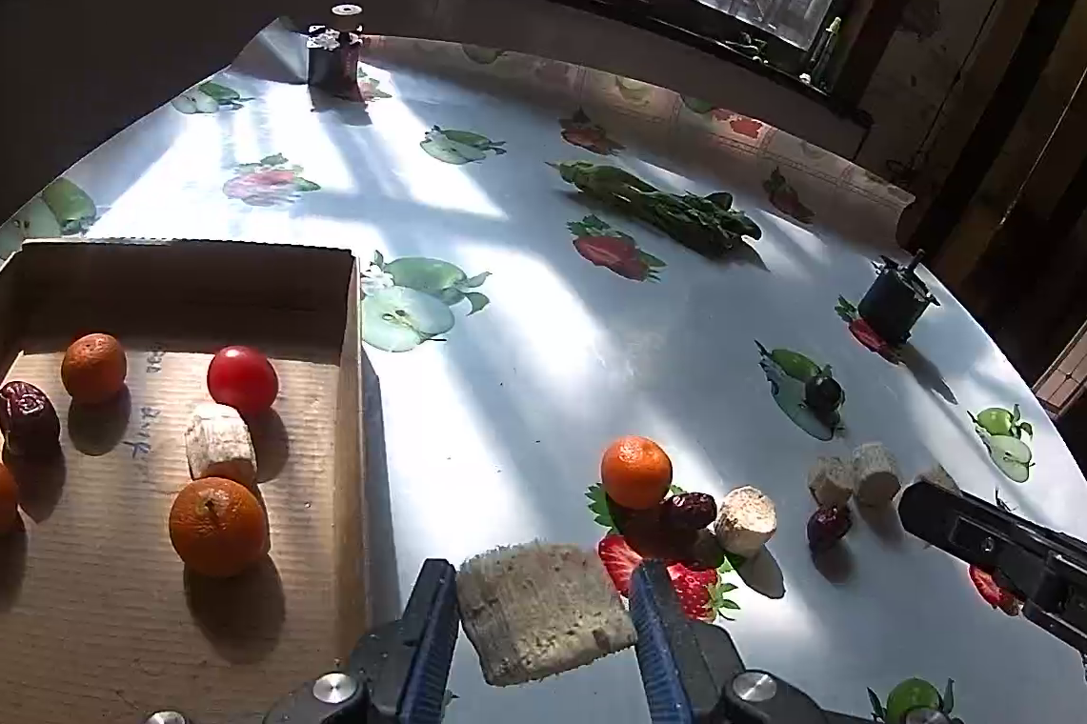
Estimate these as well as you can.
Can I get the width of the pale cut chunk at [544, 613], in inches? 1.2 in
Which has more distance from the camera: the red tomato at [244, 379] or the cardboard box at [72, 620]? The red tomato is further.
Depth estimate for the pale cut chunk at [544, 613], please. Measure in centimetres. 10.2 cm.
